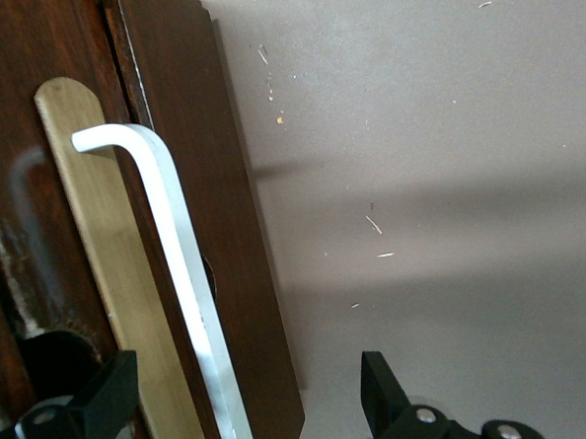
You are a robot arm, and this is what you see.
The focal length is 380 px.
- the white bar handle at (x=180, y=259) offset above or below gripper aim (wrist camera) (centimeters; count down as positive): -5.0
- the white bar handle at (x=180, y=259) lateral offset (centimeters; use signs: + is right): -2.2
